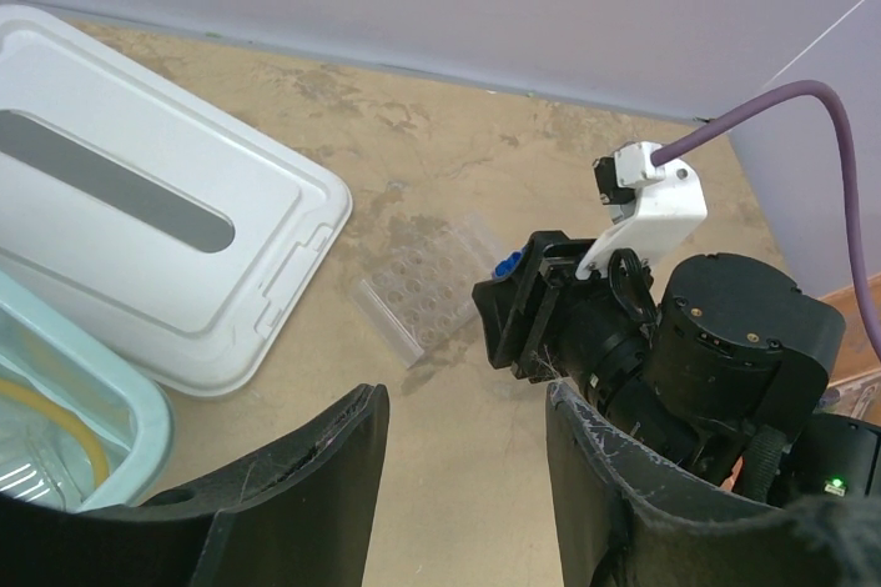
hand lateral shift for the teal bin seen at (x=33, y=414) - 24.4 cm left.
the teal bin seen at (x=33, y=414) ahead of fingertips along the gripper's axis - 7.0 cm.
